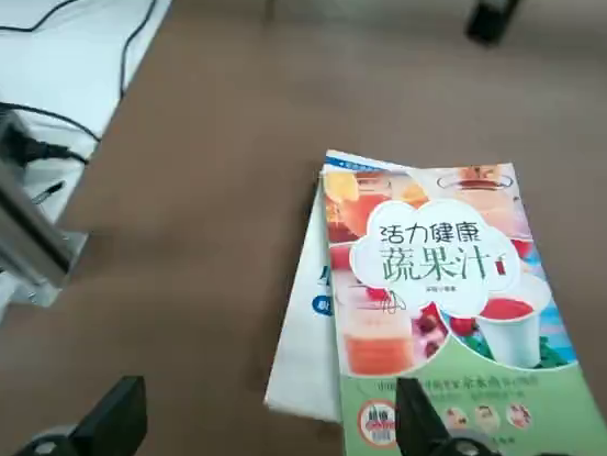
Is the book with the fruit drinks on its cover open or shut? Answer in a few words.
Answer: It is shut.
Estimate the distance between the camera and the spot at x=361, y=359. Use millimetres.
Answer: 314
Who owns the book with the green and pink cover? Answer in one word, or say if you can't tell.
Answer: Unknown
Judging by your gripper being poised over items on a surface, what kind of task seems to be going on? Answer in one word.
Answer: Grasping
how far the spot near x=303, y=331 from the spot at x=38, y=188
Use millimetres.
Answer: 325
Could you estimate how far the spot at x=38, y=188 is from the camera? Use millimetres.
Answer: 442
